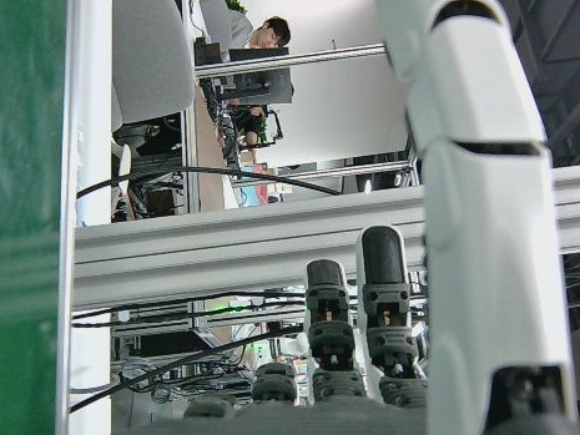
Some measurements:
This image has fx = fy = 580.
<question>Which has the larger depth value, point x=393, y=210 or point x=460, y=390?</question>
<answer>Point x=393, y=210.</answer>
<question>Note to self: check how much farther point x=185, y=55 is from the camera than point x=167, y=431.</question>
<answer>Approximately 69.0 inches.</answer>
<question>Let me know the depth of point x=487, y=200.</question>
<answer>Approximately 3.1 inches.</answer>
<question>Is point x=379, y=257 nearer the camera than point x=489, y=318 is? Reply YES or NO.</question>
<answer>NO.</answer>
